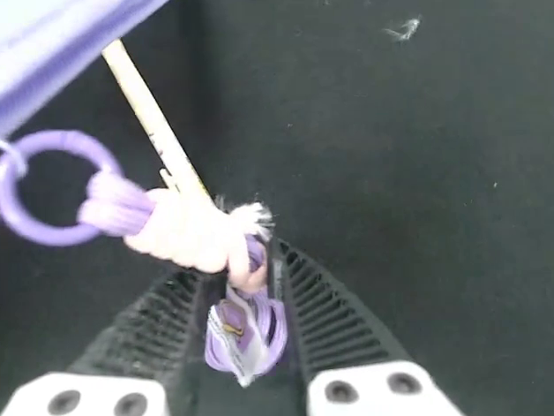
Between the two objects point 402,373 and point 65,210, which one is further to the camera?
point 65,210

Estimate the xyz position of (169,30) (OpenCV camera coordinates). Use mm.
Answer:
(-60, -99, 222)

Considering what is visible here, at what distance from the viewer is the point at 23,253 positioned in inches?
7.17

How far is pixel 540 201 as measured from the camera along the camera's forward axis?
0.813 ft

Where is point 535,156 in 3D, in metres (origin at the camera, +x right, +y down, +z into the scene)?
(0.162, -0.032, 0.253)

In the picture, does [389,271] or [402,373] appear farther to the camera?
[389,271]

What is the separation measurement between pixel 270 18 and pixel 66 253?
0.566 feet

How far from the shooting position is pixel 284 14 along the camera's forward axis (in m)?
0.239

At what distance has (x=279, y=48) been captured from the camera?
23.5cm

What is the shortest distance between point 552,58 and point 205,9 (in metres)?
0.233

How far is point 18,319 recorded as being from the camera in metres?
0.176

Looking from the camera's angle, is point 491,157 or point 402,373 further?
point 491,157

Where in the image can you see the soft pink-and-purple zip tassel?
[183, 230]

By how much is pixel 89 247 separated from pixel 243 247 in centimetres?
10.2

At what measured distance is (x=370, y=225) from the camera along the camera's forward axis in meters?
0.223

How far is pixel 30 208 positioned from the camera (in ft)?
0.615

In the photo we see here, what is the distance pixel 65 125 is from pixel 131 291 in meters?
0.089

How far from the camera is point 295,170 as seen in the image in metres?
0.221
